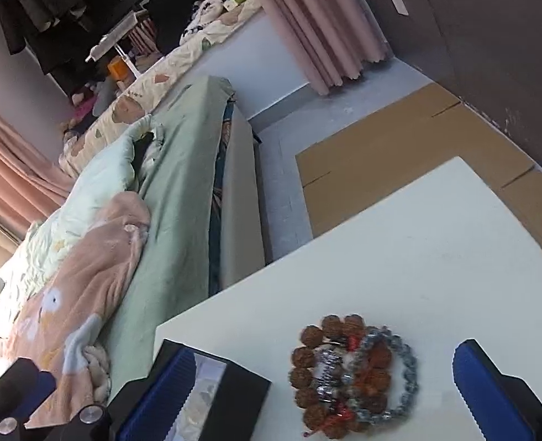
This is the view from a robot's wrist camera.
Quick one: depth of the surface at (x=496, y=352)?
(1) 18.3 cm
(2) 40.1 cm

(1)

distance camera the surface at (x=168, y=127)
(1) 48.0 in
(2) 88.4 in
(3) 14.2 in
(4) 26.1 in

(1)

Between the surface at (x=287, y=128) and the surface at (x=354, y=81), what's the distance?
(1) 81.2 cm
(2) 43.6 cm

(2)

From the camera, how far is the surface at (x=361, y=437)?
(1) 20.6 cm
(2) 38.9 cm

(1)

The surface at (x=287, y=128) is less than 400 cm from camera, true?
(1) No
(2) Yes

(2)

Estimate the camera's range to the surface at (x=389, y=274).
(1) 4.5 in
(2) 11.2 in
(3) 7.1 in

(2)

